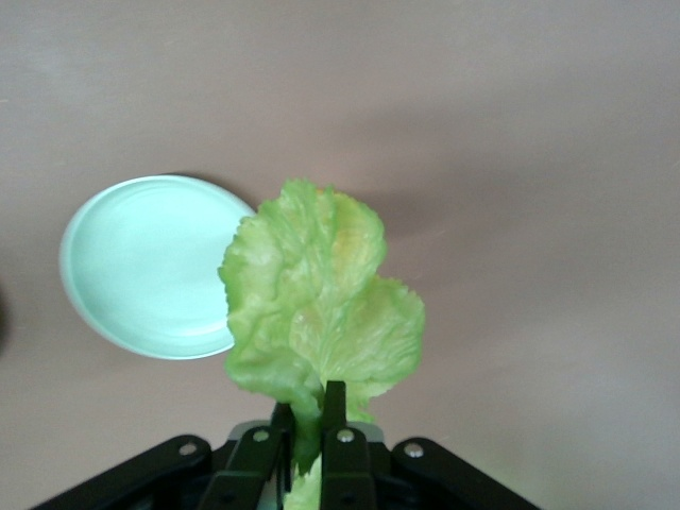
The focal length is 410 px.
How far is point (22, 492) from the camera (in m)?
0.51
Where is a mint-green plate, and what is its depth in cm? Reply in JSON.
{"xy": [145, 243], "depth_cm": 40.5}
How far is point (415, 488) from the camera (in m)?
0.10
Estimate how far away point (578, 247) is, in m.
0.49
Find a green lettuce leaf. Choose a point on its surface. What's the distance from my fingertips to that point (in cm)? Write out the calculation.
Where the fingertips would meet: at (315, 406), depth ≈ 16.4 cm
Green lettuce leaf: at (315, 319), depth ≈ 15.9 cm
Forward = object depth - fingertip depth = 15.9 - 16.4 = -0.5 cm
Right of the fingertips ≈ 0.0 cm
Down from the fingertips ≈ -3.6 cm
Distance = √(forward² + right² + down²) = √((-0.5)² + 0.0² + (-3.6)²) = 3.6 cm
